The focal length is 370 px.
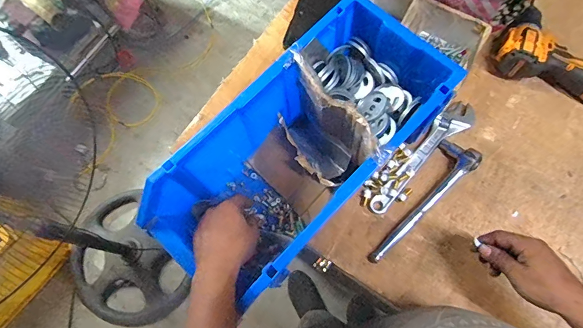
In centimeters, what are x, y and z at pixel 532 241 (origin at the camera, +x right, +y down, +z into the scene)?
(30.3, 9.8, 46.9)

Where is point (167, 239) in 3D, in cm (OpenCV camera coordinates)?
(-17.2, 10.5, 52.0)

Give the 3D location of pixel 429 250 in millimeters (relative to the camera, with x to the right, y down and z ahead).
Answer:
(219, 137, 594)

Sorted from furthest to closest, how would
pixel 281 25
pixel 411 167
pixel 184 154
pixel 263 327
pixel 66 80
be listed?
pixel 66 80
pixel 263 327
pixel 281 25
pixel 411 167
pixel 184 154

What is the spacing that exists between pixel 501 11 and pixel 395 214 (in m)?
0.380

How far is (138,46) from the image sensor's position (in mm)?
1667

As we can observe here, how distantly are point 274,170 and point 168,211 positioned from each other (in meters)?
0.179

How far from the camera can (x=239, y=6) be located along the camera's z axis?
174.6cm

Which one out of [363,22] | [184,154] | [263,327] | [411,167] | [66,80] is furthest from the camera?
[66,80]

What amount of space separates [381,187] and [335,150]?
0.099 meters

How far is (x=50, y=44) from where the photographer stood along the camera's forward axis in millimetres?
1427

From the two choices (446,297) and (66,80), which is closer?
(446,297)

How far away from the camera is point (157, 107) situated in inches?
62.72

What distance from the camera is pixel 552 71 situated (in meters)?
0.641

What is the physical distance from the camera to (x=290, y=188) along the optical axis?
0.611 metres

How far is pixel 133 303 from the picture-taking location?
1.369 metres

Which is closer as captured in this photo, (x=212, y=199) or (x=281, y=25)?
(x=212, y=199)

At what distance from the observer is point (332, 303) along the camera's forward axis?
50.42 inches

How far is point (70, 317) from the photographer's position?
1354mm

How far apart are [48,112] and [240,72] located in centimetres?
113.4

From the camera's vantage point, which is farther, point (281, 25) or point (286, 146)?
point (281, 25)

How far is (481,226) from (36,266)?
57.93 inches

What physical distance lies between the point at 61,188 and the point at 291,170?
4.112 ft
